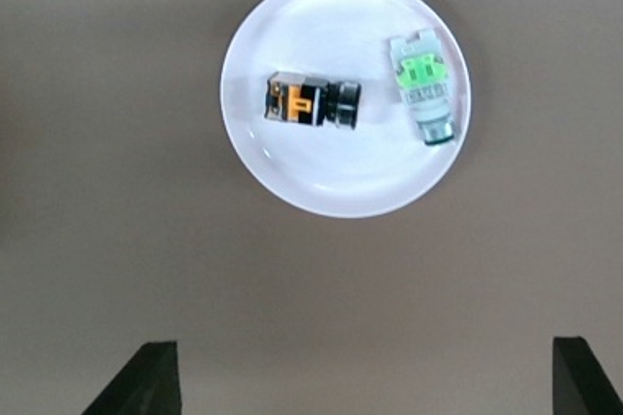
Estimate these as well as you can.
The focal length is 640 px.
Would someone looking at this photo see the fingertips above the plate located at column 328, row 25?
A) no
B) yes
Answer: A
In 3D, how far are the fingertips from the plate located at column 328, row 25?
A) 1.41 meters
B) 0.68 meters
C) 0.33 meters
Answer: C
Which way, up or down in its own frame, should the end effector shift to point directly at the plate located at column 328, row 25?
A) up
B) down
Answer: A
